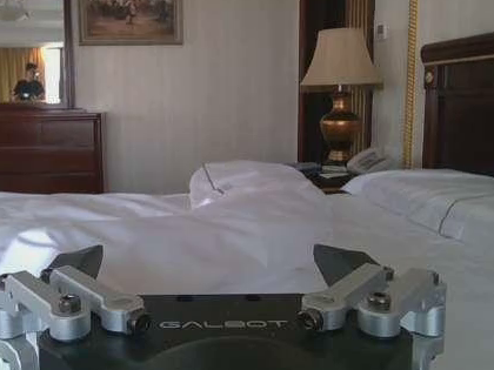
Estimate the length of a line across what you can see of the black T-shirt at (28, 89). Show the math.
Real size ≈ 22.0 cm
Edges: (14, 89), (44, 89)
Size in the image = 44 − 14 = 30 px
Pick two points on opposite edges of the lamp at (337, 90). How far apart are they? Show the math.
Real size ≈ 57.8 cm
Edges: (322, 134), (360, 29)
Size in the image = √((360 − 322)² + (134 − 29)²) = 112 px
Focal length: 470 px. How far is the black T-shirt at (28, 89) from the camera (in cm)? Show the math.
Depth = focal length × real size ÷ size in the image = 470 × 22.0 ÷ 30 = 344.7 cm
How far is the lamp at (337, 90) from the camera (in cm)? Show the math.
Depth = focal length × real size ÷ size in the image = 470 × 57.8 ÷ 112 = 242.6 cm
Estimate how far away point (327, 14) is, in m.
3.522
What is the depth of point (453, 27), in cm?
192.0
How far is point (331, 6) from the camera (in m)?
3.490
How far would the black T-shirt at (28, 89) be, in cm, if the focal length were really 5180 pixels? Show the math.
Depth = focal length × real size ÷ size in the image = 5180 × 22.0 ÷ 30 = 3798.7 cm
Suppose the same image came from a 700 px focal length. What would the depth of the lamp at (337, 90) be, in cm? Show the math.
Depth = focal length × real size ÷ size in the image = 700 × 57.8 ÷ 112 = 361.2 cm
